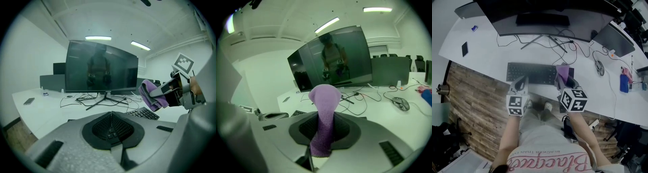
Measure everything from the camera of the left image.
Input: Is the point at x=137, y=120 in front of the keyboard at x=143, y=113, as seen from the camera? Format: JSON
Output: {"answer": true}
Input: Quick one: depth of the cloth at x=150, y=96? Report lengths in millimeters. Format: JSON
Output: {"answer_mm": 159}
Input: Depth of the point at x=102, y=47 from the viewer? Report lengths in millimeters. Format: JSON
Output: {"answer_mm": 311}
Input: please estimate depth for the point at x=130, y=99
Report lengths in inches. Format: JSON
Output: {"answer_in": 20.3}
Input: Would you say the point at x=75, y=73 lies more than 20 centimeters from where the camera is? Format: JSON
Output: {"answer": true}
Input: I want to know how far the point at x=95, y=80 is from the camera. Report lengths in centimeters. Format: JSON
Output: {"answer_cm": 33.8}
